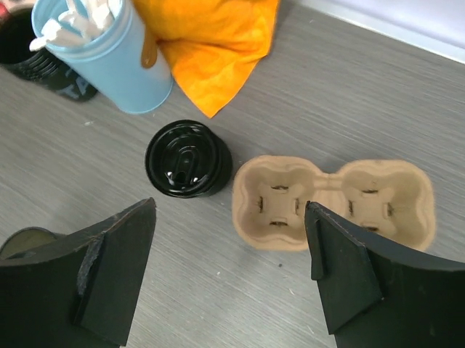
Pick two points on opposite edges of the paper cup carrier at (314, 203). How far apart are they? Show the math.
Actual size ≈ 21.4 cm
Edges: (232, 201), (434, 208)
Size in the image = √((434 − 232)² + (208 − 201)²) = 202 px
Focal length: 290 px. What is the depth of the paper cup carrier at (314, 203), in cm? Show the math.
Distance = focal length × actual size ÷ size in the image = 290 × 21.4 ÷ 202 = 30.7 cm
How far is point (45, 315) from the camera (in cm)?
6.5
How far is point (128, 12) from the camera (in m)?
0.305
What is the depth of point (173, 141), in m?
0.336
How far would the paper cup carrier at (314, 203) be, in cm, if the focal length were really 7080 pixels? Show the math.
Distance = focal length × actual size ÷ size in the image = 7080 × 21.4 ÷ 202 = 750.1 cm
